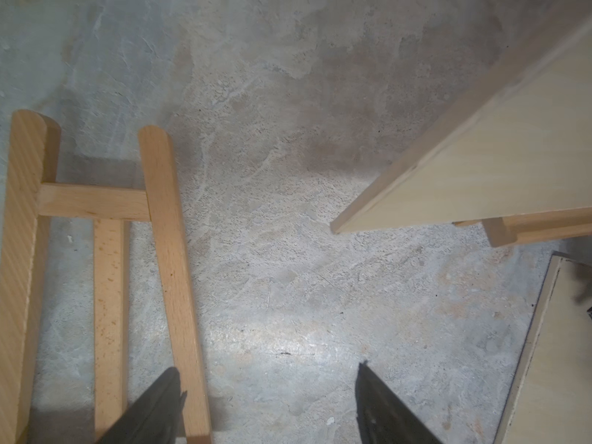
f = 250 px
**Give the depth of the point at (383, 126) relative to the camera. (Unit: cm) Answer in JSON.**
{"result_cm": 22.3}

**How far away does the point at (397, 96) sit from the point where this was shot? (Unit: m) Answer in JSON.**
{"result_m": 0.224}

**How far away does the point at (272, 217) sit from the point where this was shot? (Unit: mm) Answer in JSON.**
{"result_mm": 202}

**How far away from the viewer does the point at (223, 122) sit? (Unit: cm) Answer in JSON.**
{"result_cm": 18.6}

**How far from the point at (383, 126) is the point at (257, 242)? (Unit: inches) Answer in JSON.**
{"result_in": 5.5}

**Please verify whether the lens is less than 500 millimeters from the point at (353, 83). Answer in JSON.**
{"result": true}

